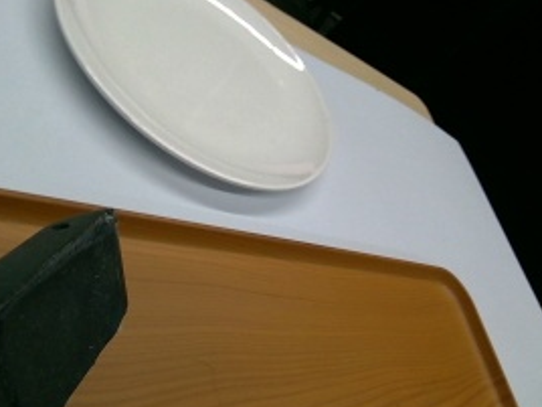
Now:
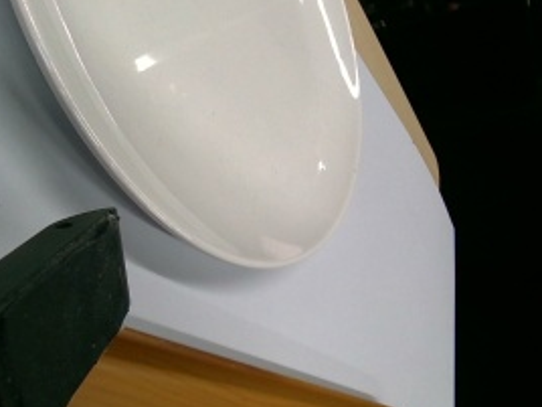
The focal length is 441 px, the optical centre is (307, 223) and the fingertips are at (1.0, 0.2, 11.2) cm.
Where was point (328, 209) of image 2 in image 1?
[317, 145]
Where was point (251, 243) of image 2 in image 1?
[269, 173]
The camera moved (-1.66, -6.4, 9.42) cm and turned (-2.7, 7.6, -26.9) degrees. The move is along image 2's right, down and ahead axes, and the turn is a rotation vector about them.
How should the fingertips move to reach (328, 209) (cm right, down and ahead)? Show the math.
Same point in image 1: (317, 145)
Lens distortion: small
Without the rotation = (317, 145) rotated by (2.7, -7.6, 26.9) degrees = (300, 124)
Parallax in y = 124 - 209 = -85 px
Pixels from centre = 124 - 223 = -99 px
Depth = (focal length * move down - pixels from centre * move ahead) / parallax = (441 * (-6.4) - (-99) * 9.42) / (-85) = (-2822.4 - (-932.58)) / (-85) = -1889.82 / (-85) = 22.2 cm
Right of the camera = (x - centre x) * depth / focal length = (328 - 307) * 22.2 / 441 = 1.1 cm
Down from the camera = (y - centre y) * depth / focal length = (209 - 223) * 22.2 / 441 = -0.7 cm
From the fingertips = (right, down, depth) - fingertips = (1.1, -0.7, 22.2) - (1.0, 0.2, 11.2) = (0.1, -0.9, 11.0) cm
Is that point where the fingertips would close? no
